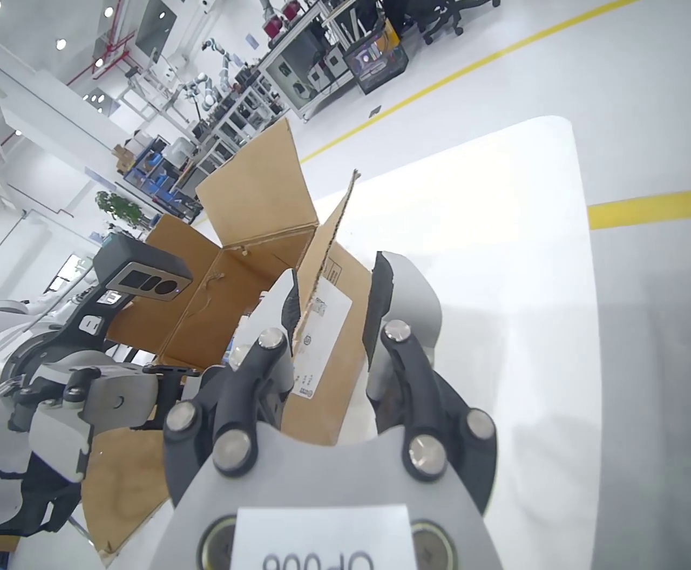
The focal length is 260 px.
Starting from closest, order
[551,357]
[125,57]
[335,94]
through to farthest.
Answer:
1. [551,357]
2. [335,94]
3. [125,57]

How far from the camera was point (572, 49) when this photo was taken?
3.875 feet

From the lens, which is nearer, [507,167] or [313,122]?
[507,167]

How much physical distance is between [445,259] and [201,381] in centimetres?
31.7

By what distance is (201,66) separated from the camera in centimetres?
478.6

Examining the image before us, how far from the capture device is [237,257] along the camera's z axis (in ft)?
1.646

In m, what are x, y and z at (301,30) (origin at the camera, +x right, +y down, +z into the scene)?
(-0.393, -2.671, 2.715)

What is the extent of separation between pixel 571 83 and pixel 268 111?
5.002 metres

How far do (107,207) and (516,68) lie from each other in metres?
6.798

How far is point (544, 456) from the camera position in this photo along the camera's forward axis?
0.635 ft

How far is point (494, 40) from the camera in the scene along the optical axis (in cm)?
166.9

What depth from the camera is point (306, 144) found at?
10.069 feet

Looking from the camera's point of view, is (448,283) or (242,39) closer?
(448,283)

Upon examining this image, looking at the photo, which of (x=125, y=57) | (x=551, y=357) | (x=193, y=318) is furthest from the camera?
(x=125, y=57)

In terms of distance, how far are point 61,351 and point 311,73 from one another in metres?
3.759

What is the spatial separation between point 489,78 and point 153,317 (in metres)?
2.078

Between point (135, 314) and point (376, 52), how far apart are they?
9.653ft

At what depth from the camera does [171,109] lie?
487.1 cm

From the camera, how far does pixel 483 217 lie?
1.145ft

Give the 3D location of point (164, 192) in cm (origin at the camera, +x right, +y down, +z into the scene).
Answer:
(-335.6, -155.1, 493.1)

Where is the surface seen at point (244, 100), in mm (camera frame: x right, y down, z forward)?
(-1699, -3150, 4615)

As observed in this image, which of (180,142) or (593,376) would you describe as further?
(180,142)

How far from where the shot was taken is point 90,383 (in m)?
0.156
